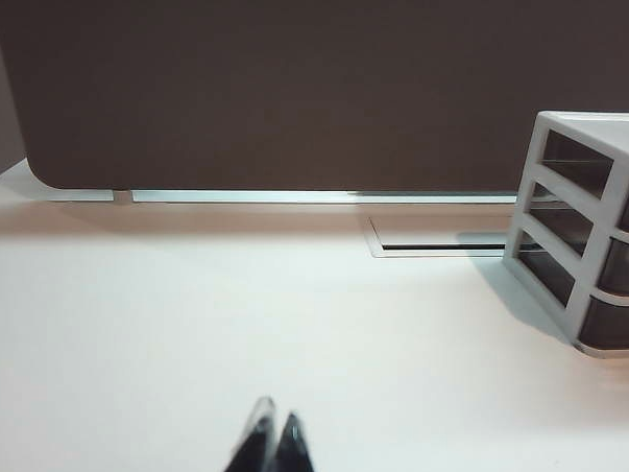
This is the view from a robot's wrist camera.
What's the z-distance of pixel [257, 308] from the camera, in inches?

16.3 inches.

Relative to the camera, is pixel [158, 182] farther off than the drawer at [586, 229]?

Yes.

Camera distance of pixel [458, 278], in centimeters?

47.2 centimeters.

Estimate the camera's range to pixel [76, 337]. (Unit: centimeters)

37.2 centimeters.

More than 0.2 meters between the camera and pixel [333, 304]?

Yes.

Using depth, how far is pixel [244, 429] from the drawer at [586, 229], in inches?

12.0 inches.

